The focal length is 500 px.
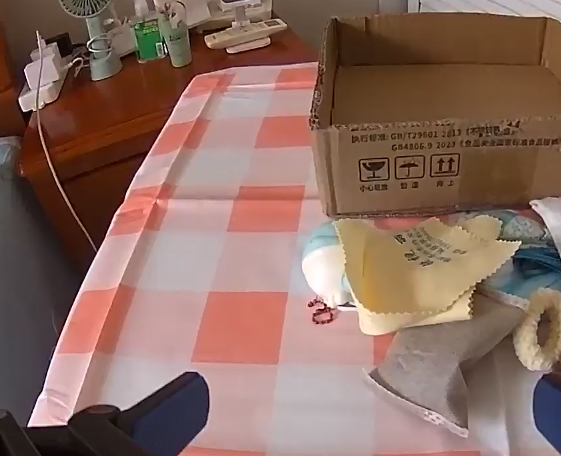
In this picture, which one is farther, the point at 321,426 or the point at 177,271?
the point at 177,271

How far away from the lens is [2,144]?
2.433 ft

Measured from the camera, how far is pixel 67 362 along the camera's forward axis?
308 mm

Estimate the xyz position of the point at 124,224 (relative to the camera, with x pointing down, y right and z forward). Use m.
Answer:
(-0.004, -0.132, 0.405)

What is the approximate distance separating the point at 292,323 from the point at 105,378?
0.126 meters

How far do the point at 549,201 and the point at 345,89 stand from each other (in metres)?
0.243

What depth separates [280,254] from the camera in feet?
1.149

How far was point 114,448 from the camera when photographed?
3.11 inches

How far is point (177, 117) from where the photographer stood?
0.533 meters

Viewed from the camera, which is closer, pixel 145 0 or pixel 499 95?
pixel 499 95

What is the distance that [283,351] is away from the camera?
0.951ft

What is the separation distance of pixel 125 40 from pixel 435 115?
0.635m

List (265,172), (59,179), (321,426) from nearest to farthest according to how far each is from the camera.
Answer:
(321,426), (265,172), (59,179)

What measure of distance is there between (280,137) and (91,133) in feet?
1.108

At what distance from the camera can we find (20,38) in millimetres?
885

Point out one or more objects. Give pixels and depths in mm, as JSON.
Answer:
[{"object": "box", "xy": [483, 164], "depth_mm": 319}]

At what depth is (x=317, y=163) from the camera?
0.334 m

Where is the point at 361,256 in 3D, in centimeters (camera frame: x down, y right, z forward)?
(1.6, 4.5, 27.4)
